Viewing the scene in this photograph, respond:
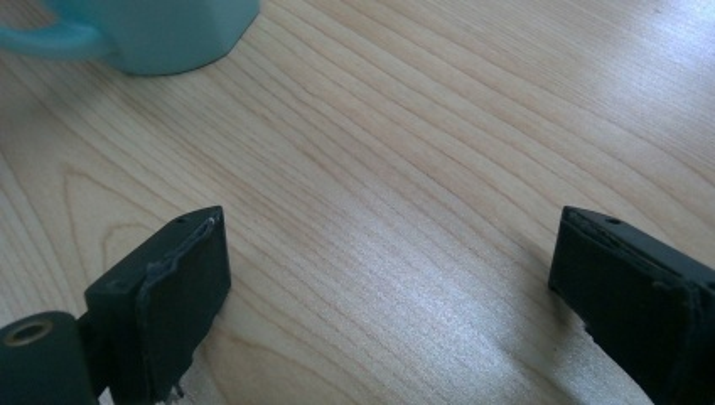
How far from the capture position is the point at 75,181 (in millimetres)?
116

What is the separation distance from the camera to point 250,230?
0.107 m

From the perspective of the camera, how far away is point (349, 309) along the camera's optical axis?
0.316 ft

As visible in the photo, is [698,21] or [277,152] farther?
[698,21]

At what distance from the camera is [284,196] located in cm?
11.2

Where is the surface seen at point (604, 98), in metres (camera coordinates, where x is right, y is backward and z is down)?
(0.088, -0.130, -0.037)

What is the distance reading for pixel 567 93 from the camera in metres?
0.131

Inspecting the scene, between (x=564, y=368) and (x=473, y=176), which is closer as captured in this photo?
(x=564, y=368)

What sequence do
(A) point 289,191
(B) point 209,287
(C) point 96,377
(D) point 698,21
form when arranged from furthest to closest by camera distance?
(D) point 698,21
(A) point 289,191
(B) point 209,287
(C) point 96,377

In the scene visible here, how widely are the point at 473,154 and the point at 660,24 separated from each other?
0.350ft

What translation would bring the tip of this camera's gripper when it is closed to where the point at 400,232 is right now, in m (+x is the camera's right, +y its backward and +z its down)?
(0.004, 0.006, 0.002)

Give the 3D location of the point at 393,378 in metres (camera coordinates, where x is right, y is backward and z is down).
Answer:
(0.009, -0.089, 0.043)

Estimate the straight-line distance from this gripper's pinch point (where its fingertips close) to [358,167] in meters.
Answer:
0.020

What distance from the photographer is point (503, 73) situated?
136 millimetres

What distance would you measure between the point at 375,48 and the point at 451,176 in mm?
63

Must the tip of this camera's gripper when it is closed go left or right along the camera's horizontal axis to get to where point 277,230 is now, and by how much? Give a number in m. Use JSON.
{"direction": "left", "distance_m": 0.032}

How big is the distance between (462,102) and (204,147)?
0.090 meters

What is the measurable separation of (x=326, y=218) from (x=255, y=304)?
3.1 cm

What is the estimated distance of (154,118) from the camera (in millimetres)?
127

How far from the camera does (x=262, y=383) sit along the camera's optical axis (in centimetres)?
8.8

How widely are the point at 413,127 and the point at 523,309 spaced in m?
0.065

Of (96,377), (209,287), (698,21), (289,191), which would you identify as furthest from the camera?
(698,21)

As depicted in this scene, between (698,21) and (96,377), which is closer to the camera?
(96,377)

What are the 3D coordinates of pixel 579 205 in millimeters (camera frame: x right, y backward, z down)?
(67, -110, 1)

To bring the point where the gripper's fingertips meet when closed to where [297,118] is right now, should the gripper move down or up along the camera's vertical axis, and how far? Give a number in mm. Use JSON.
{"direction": "up", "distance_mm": 35}

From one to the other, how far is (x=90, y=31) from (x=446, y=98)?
0.389 feet

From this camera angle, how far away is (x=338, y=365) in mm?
90
